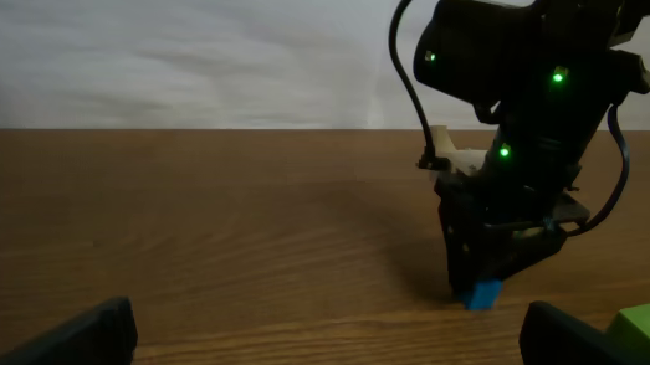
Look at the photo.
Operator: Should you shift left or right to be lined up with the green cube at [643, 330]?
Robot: right
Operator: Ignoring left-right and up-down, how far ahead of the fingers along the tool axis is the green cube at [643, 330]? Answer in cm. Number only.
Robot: 7.0
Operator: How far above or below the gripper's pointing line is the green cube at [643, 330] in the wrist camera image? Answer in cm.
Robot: 6.9 down
